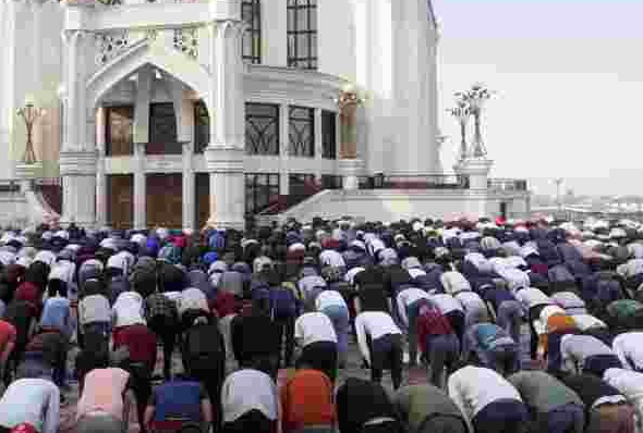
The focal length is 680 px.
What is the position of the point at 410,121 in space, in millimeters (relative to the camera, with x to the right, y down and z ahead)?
(4467, -4896, 35368)

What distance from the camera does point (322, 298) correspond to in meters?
10.1

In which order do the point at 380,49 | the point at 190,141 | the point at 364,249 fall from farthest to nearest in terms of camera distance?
the point at 380,49
the point at 190,141
the point at 364,249

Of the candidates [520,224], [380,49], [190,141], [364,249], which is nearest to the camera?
[364,249]

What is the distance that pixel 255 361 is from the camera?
26.9 feet

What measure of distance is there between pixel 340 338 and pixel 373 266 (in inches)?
120

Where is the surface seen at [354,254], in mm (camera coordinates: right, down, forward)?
(653, 750, 14364)

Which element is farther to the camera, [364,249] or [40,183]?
[40,183]

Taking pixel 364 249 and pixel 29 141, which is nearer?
pixel 364 249

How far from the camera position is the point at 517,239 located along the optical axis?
18624 mm

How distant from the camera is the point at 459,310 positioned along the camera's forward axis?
10.1 metres

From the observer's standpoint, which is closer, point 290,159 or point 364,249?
point 364,249

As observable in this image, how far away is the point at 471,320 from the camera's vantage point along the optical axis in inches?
408

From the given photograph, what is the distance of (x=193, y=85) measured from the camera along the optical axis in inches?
1062

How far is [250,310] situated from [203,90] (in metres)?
19.6

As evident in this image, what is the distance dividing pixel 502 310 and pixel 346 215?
18.5 meters

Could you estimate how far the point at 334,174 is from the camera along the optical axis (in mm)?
34464

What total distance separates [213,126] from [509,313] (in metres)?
17.9

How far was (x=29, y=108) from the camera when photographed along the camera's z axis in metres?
31.8

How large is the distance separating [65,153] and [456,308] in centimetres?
2146

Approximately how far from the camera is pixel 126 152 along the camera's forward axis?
3048 cm

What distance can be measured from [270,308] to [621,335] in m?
4.49

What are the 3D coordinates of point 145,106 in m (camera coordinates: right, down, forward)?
(-7.84, -4.92, 29.56)
